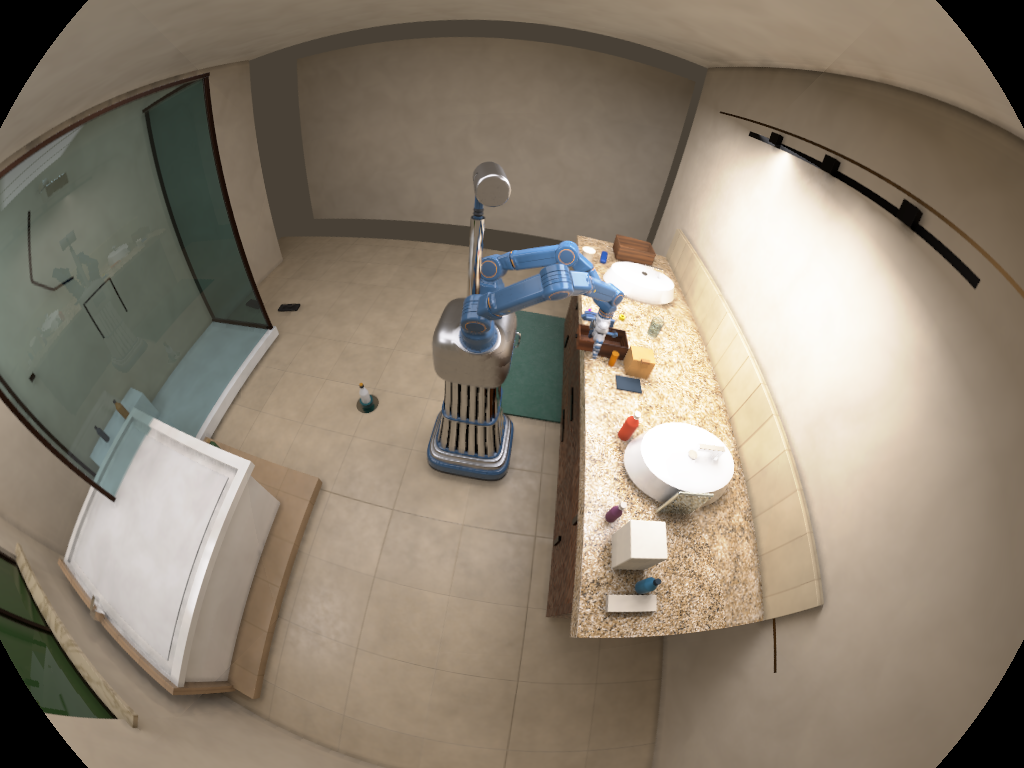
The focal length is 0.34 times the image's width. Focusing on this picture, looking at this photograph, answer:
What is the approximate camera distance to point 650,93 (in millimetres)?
2817

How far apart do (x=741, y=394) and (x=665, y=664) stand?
63.85 inches

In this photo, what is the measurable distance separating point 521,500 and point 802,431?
1646mm

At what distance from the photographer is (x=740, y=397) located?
1455mm

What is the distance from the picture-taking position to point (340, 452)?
2161mm

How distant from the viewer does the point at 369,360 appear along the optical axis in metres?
2.732

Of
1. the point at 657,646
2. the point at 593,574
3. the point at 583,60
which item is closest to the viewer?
the point at 593,574

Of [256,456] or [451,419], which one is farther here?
[256,456]

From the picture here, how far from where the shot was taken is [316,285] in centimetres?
336.2

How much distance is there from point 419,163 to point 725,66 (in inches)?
150.08

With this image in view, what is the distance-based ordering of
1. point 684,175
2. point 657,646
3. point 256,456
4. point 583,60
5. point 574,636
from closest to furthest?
point 574,636
point 657,646
point 256,456
point 684,175
point 583,60

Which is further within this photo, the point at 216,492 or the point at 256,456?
the point at 256,456

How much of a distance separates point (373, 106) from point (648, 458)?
4.992 metres

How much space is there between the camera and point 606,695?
1328 mm

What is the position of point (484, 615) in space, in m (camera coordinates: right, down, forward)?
(-0.153, 1.291, 1.621)

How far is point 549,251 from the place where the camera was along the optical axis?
4.360ft

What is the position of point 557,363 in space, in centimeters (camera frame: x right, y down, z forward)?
(38.7, -17.4, 291.1)

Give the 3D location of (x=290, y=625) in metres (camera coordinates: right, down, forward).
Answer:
(-1.285, 1.401, 1.359)

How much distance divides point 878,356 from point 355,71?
5.537m

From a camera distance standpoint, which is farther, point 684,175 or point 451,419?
point 684,175

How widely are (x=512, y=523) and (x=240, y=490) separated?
1.589 m

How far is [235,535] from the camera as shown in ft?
4.283

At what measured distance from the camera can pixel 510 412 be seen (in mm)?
2525
